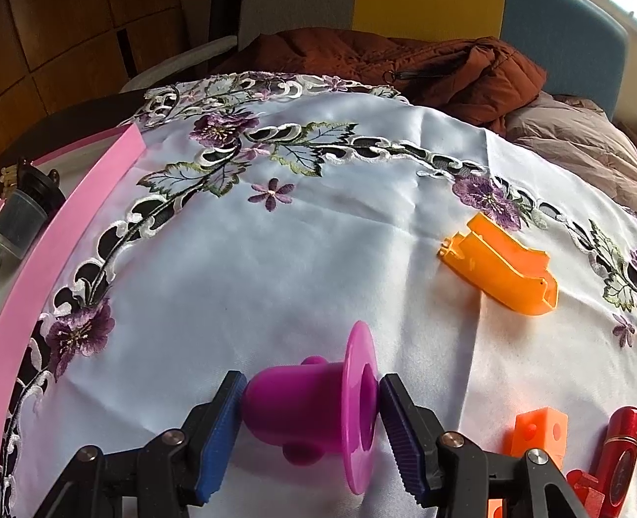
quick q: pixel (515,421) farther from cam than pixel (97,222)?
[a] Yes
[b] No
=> b
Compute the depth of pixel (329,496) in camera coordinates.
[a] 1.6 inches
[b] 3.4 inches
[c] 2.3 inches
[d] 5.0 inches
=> b
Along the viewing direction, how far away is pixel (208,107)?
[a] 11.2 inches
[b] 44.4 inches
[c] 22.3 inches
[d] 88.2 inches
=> a
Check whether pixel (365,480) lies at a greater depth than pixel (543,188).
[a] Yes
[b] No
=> b
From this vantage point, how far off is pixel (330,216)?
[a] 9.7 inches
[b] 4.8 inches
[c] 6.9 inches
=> c
